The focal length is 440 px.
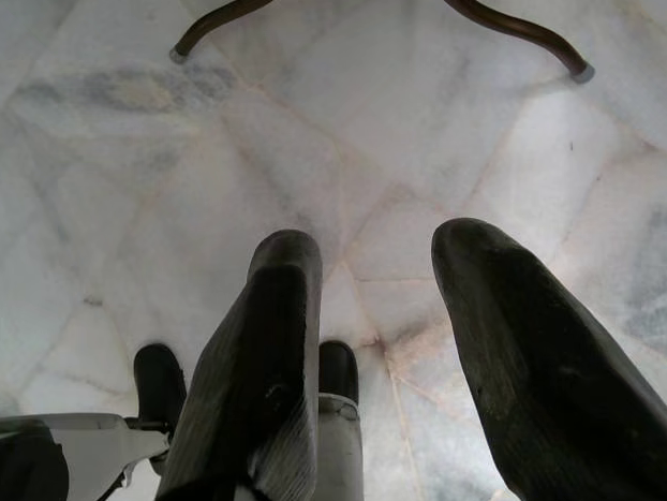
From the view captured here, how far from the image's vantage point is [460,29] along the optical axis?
2.146 ft

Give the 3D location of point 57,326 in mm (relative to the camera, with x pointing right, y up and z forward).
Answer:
(-441, -121, 686)

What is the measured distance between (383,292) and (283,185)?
8.79 inches

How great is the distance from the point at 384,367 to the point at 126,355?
1.313 feet

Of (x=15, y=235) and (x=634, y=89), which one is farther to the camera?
(x=15, y=235)

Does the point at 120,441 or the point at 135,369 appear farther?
the point at 135,369

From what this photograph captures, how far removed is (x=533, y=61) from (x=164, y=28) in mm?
587

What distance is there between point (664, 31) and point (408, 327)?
577 millimetres

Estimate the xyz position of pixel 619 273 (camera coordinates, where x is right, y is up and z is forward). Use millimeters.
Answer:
(413, -33, 622)

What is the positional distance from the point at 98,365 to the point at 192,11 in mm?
588

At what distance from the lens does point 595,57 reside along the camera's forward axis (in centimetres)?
63.8

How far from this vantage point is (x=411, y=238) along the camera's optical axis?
644 millimetres

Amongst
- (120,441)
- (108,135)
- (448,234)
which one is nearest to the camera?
(448,234)

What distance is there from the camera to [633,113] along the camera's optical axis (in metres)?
0.63

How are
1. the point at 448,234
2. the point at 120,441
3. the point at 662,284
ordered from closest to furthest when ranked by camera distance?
1. the point at 448,234
2. the point at 120,441
3. the point at 662,284

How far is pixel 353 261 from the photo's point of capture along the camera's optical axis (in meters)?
0.65

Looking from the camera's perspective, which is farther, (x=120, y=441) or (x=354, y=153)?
(x=354, y=153)

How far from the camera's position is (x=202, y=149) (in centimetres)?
68.2

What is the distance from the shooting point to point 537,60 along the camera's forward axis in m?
0.64

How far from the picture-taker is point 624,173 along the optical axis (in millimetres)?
627

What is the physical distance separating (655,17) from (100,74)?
2.850 feet

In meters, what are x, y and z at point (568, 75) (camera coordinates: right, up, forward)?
(0.351, 0.261, 0.638)

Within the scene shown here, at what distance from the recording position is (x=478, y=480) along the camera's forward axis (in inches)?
24.10
